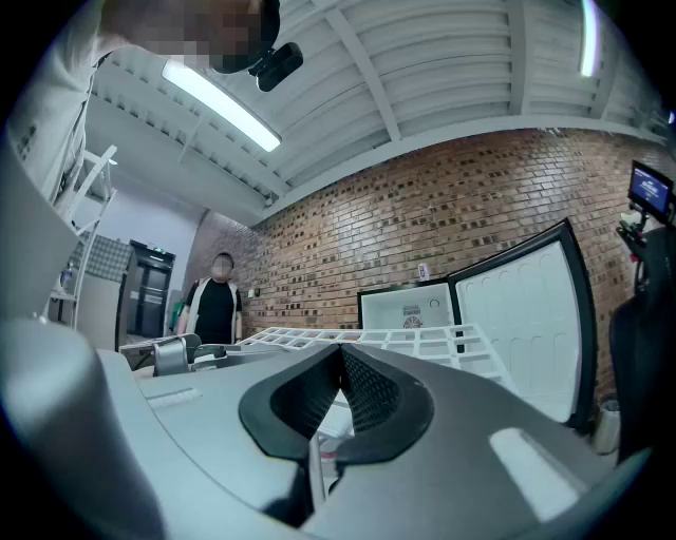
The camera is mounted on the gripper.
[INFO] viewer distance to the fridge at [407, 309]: 78 cm
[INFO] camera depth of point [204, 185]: 150 cm
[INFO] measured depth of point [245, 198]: 199 cm
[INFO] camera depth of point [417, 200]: 106 cm
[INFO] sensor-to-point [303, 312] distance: 130 cm
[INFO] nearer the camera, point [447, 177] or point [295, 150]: Point [447, 177]
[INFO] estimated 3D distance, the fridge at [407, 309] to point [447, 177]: 103 cm
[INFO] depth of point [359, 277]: 113 cm
